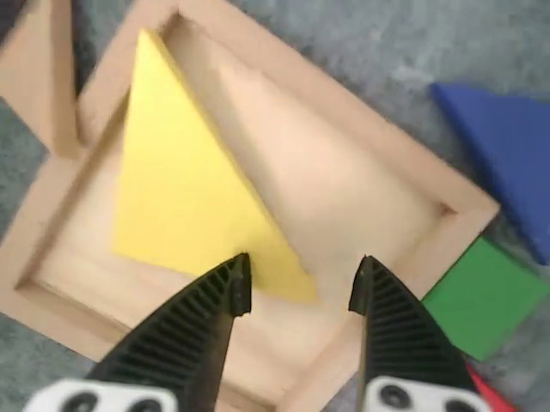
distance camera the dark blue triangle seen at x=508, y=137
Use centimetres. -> 12.3 centimetres
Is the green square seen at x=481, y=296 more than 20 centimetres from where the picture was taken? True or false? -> false
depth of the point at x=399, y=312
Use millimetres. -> 99 millimetres
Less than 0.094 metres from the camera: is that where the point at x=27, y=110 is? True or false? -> false
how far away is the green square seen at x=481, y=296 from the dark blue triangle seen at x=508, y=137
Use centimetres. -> 5.6 centimetres
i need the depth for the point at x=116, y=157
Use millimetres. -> 132 millimetres
